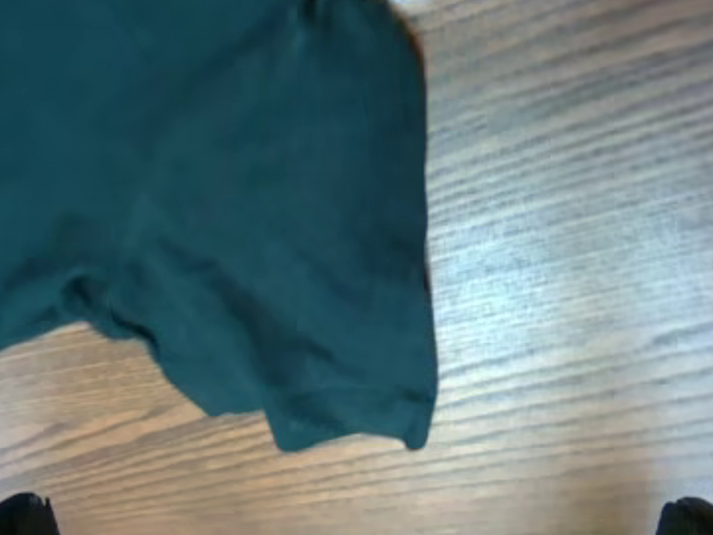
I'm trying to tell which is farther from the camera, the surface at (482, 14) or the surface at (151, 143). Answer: the surface at (151, 143)
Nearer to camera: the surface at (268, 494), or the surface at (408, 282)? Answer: the surface at (408, 282)
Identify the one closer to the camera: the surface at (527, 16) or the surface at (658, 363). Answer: the surface at (527, 16)
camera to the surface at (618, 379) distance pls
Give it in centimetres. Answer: around 23.3 centimetres
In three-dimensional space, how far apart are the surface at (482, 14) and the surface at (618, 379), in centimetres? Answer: around 13.8 centimetres
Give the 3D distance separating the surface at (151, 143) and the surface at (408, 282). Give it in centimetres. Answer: around 10.2 centimetres
